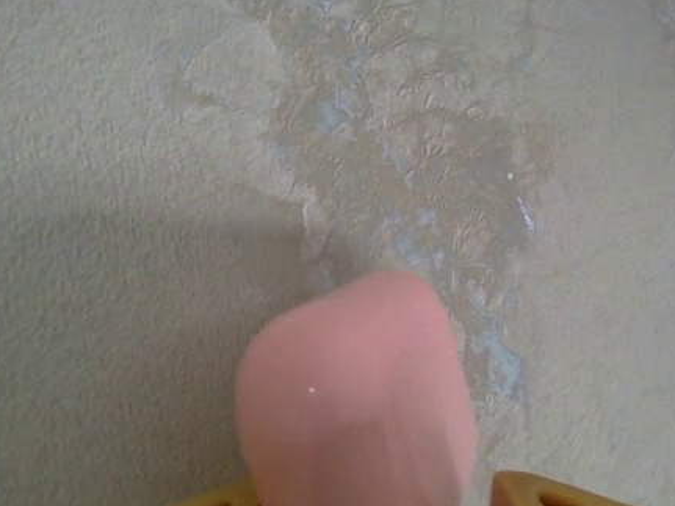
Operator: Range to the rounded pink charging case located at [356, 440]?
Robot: 6.8 centimeters
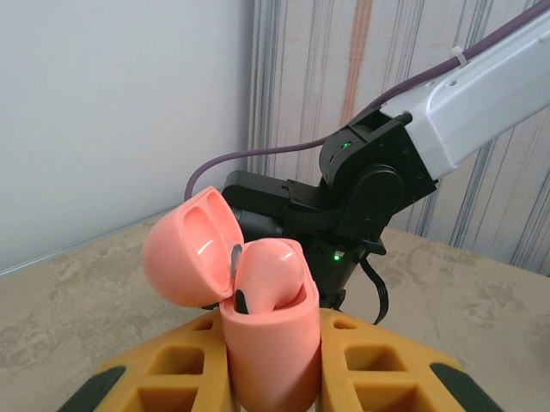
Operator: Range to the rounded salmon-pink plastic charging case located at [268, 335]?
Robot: 6.7 centimeters
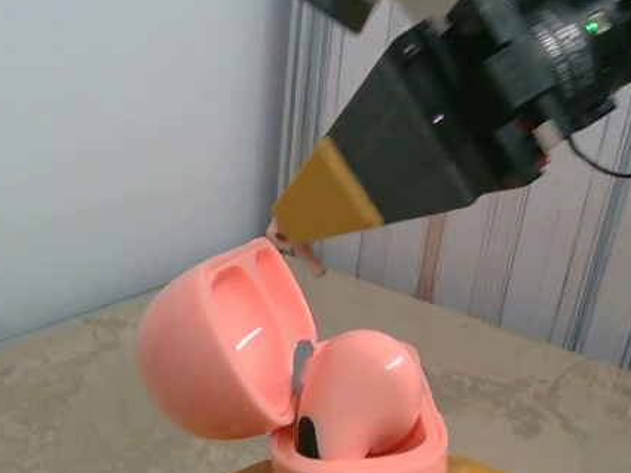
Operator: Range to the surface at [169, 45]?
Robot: 77.6 centimeters
